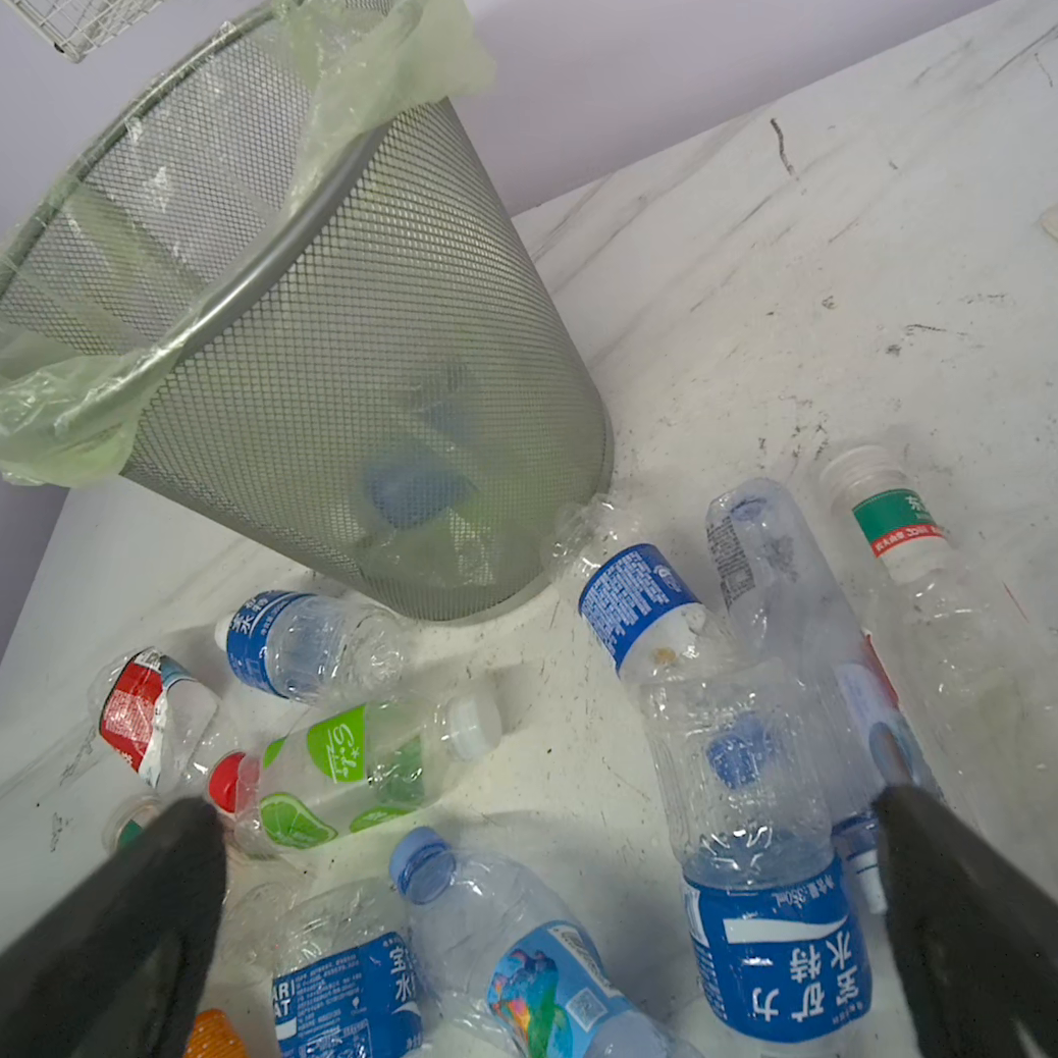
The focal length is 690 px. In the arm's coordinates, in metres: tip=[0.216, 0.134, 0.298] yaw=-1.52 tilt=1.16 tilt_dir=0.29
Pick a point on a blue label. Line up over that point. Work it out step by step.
Blue label: at (771, 952)
Going straight down, the gripper lands at: (822, 906)
Offset right in the picture: about -0.020 m
Offset up in the picture: about -0.013 m
Picture right, in the arm's axes = (cos(yaw), sin(yaw)) = (cos(-1.52), sin(-1.52)) = (0.051, -0.999)
Picture up, in the arm's axes = (-sin(yaw), cos(yaw)) = (0.999, 0.051)
Move = offset right * picture right + offset up * picture up = -0.020 * (0.051, -0.999) + (-0.013) * (0.999, 0.051) = (-0.014, 0.019) m
New position = tip + move = (0.216, 0.134) + (-0.014, 0.019) = (0.202, 0.153) m
Distance to move = sqrt((-0.014)^2 + 0.019^2) = 0.024 m
Lined up before moving (within 0.02 m)? 0.024 >= 0.02, so no
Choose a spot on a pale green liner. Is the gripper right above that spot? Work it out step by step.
Pale green liner: at (401, 61)
Going straight down, the gripper lands at: (822, 906)
Offset right in the picture: about -0.052 m
Offset up in the picture: about 0.233 m
Picture right, in the arm's axes = (cos(yaw), sin(yaw)) = (cos(-1.52), sin(-1.52)) = (0.051, -0.999)
Picture up, in the arm's axes = (-sin(yaw), cos(yaw)) = (0.999, 0.051)
Move = offset right * picture right + offset up * picture up = -0.052 * (0.051, -0.999) + 0.233 * (0.999, 0.051) = (0.230, 0.064) m
New position = tip + move = (0.216, 0.134) + (0.230, 0.064) = (0.446, 0.198) m
Distance to move = sqrt(0.230^2 + 0.064^2) = 0.239 m
Lined up (within 0.02 m)? 0.239 >= 0.02, so no
